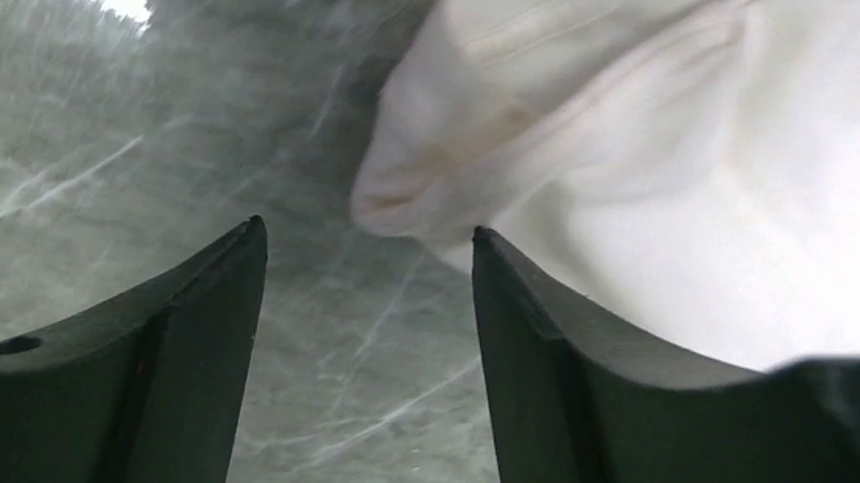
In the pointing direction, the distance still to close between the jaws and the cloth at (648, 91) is 33 mm.
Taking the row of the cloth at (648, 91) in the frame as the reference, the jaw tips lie below it.
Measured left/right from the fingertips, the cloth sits 71 mm to the right.
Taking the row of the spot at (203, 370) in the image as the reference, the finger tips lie above it.
